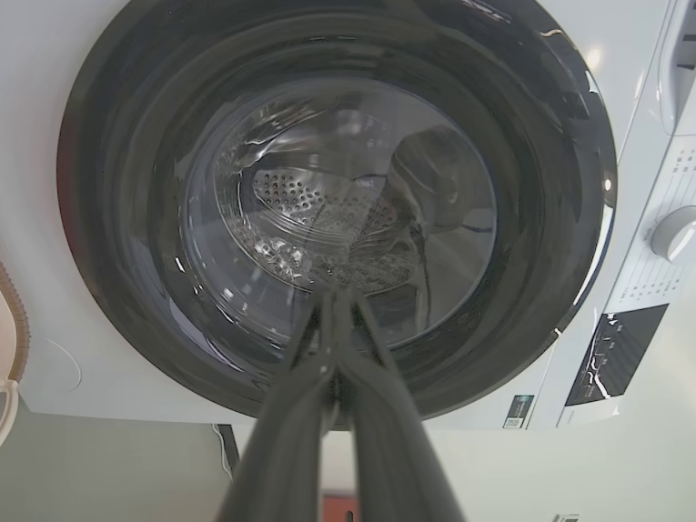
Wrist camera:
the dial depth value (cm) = 46.5
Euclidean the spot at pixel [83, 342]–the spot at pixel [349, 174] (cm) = 41.5
